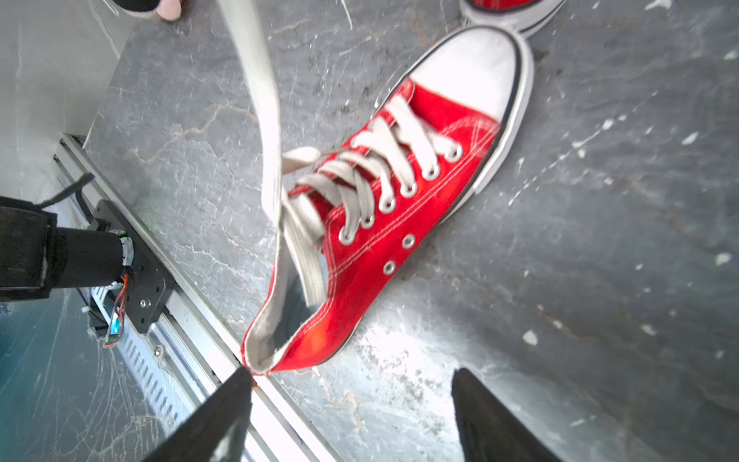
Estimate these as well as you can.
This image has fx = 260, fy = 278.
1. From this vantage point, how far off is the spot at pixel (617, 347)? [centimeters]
14.6 cm
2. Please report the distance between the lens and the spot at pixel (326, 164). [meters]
0.152 m
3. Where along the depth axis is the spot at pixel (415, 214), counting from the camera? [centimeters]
15.3 cm
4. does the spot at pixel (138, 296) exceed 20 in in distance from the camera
Nope
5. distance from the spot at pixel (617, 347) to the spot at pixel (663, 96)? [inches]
5.4 in
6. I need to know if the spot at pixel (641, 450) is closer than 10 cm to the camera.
Nope
